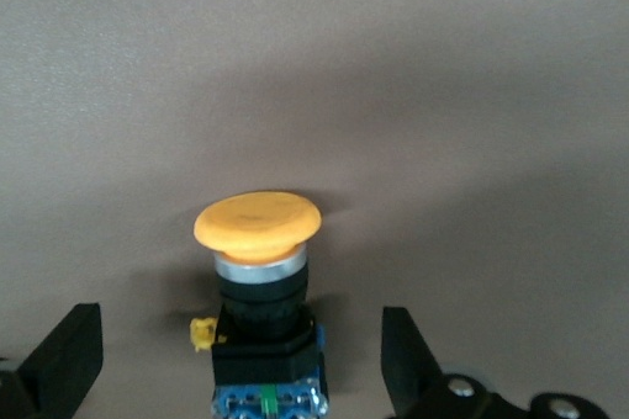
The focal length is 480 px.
If I want the fingers aimed exactly at the yellow-orange cap at <257, 227>, how do I shift them without going forward? Round it. -> Right by 0.00 m / up by 0.04 m
how far away is the yellow-orange cap at <257, 227> from the camera in this shot
Round it. -> 0.14 m
